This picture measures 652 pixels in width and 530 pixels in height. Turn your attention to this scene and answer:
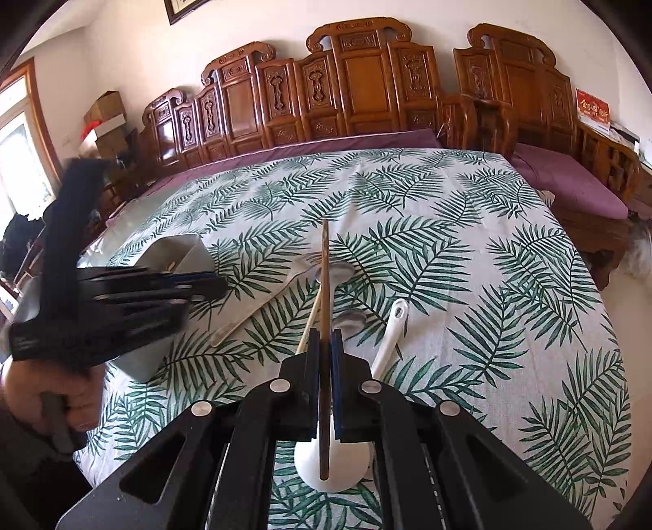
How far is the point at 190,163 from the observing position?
1413mm

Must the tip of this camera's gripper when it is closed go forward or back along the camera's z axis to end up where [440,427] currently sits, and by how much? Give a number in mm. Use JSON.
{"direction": "back", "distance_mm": 70}

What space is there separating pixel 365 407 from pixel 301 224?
12.60 inches

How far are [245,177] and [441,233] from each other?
50.4 cm

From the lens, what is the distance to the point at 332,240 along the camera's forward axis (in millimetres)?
324

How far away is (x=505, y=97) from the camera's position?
2.350ft

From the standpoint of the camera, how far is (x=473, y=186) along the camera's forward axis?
1.193 feet

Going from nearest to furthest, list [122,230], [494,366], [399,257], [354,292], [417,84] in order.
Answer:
1. [494,366]
2. [354,292]
3. [399,257]
4. [122,230]
5. [417,84]

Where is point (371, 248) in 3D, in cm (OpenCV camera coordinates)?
(5.6, -3.2, 29.6)

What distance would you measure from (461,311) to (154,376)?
332 mm

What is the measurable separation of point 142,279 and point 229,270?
0.16 meters

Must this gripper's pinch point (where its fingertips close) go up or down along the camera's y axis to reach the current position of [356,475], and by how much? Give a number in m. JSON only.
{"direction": "down", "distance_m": 0.097}

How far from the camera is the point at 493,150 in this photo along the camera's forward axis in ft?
1.95

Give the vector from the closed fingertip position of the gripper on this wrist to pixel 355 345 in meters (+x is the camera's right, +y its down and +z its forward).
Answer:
(0.026, 0.025, 0.083)

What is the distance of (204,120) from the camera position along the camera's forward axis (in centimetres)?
122.0

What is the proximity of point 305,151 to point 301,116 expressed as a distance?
0.944ft

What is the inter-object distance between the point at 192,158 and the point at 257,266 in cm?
154.6

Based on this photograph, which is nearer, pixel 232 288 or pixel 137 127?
pixel 232 288

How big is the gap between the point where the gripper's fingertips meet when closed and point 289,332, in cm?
11.4

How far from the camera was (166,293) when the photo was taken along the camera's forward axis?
13.9 centimetres

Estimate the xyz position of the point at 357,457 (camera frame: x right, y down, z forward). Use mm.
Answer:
(22, 119, 132)

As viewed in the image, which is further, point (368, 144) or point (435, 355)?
point (368, 144)

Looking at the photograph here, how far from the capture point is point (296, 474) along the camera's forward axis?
140 millimetres

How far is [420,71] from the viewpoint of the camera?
805mm

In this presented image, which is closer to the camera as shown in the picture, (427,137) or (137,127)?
(427,137)

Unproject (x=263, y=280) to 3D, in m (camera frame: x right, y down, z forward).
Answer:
(-0.073, 0.006, 0.295)

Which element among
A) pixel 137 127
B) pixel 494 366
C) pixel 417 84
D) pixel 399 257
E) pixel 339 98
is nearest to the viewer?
pixel 494 366
